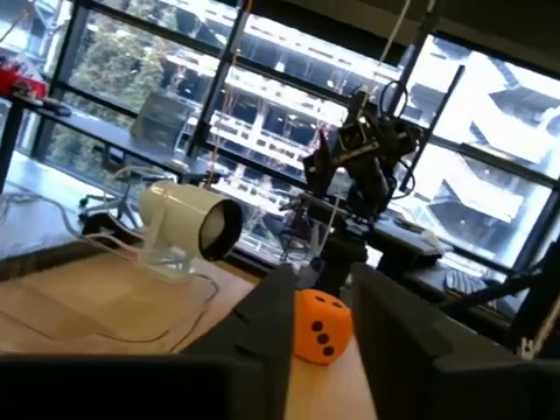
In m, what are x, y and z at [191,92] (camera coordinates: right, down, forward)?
(-0.745, -0.990, 3.203)

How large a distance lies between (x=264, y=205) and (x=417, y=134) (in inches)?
104.55

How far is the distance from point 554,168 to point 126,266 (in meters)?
3.352

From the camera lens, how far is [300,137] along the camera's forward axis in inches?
124.09

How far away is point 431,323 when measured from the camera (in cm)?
6.9

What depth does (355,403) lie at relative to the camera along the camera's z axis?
482mm

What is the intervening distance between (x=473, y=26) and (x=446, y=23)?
0.637ft

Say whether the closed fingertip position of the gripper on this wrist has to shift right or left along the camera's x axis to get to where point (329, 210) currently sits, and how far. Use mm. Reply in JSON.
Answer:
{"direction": "right", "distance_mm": 83}

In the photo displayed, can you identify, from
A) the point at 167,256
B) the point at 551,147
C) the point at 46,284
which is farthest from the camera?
the point at 551,147

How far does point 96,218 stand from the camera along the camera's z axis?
0.654 m

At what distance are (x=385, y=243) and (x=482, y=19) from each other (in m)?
2.522

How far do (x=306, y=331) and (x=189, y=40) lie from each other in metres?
3.157

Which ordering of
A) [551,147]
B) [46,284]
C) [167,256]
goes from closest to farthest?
[46,284] < [167,256] < [551,147]

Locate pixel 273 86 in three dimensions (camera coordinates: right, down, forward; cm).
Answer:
(-5.4, -101.6, 313.2)

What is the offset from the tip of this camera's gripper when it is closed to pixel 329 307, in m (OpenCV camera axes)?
(0.060, 0.120, 0.430)

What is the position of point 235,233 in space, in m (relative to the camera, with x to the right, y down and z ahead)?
(-0.077, 0.041, 0.649)

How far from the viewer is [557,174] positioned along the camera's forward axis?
2.912 metres

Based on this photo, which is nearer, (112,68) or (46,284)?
(46,284)

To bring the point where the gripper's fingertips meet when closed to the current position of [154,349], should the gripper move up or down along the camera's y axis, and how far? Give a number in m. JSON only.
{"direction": "down", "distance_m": 0.140}

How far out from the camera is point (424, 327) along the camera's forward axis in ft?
0.222

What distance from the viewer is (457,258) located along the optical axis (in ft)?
10.115

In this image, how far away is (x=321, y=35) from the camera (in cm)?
296.7

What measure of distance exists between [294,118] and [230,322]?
3172 mm

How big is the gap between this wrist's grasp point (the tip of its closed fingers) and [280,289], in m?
0.025

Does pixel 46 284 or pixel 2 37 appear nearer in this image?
pixel 46 284

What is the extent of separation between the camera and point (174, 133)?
2.785 meters

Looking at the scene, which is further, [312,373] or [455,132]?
[455,132]
